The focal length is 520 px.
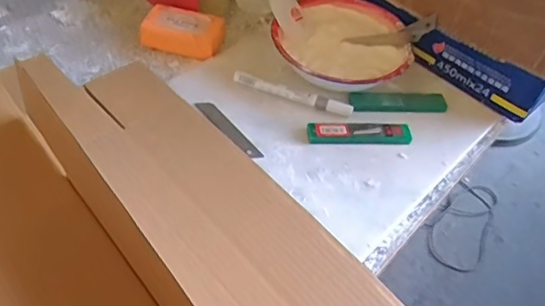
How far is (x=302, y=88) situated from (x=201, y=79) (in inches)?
4.75

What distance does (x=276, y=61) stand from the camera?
2.126 feet

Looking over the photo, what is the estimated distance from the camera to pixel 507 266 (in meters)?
1.40

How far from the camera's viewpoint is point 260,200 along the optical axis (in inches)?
20.00

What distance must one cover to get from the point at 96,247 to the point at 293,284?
0.17m

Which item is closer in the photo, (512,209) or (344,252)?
(344,252)

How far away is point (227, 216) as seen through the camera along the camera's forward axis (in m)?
0.49

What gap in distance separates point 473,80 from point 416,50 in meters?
0.08

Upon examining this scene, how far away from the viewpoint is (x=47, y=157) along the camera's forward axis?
49.5cm

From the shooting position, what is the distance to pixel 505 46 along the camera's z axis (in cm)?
57.7

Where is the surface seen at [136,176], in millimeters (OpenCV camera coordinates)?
(-133, 23, 508)

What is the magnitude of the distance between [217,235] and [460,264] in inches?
42.82

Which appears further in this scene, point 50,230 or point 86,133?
point 86,133

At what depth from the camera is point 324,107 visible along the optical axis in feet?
1.97

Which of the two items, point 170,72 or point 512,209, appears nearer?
point 170,72

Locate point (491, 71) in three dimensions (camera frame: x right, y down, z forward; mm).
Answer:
(255, -95, 606)

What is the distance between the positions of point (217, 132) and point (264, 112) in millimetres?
64

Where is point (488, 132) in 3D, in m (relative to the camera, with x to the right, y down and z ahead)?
(0.259, -0.024, 0.623)

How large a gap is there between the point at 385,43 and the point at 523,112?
0.18 m

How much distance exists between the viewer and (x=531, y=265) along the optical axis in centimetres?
140.5

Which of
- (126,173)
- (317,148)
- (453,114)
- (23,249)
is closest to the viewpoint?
(23,249)

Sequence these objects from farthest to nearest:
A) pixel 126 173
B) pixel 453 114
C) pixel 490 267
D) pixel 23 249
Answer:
pixel 490 267, pixel 453 114, pixel 126 173, pixel 23 249

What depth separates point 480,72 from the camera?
2.028 feet
